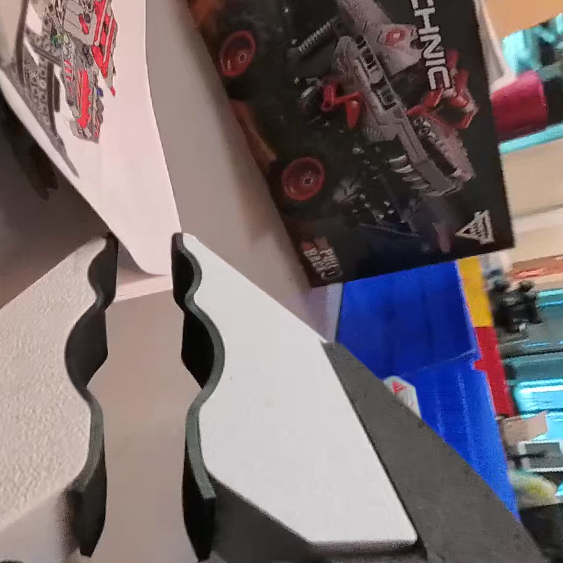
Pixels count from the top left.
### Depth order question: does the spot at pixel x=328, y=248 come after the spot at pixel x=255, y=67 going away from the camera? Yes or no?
Yes

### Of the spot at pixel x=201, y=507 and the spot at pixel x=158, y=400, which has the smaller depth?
spot at pixel x=201, y=507

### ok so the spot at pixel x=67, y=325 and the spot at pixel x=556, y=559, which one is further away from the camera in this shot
spot at pixel x=556, y=559

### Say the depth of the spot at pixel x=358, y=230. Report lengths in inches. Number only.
16.3

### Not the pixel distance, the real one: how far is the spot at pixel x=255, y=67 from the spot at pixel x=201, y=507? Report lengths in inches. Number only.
12.4

